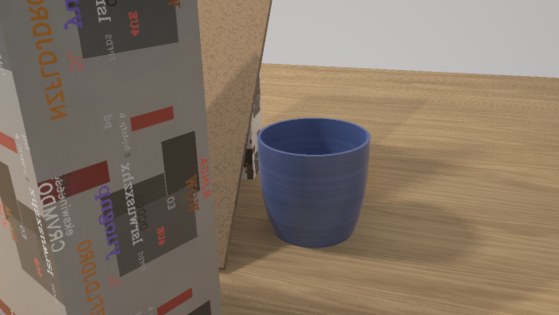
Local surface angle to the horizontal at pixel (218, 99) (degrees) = 42 deg
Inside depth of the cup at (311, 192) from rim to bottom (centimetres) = 6.5 centimetres
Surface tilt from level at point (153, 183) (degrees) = 90 deg
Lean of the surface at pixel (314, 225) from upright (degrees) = 10 deg
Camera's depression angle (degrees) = 22 deg
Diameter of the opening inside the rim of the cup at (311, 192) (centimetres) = 7.1 centimetres
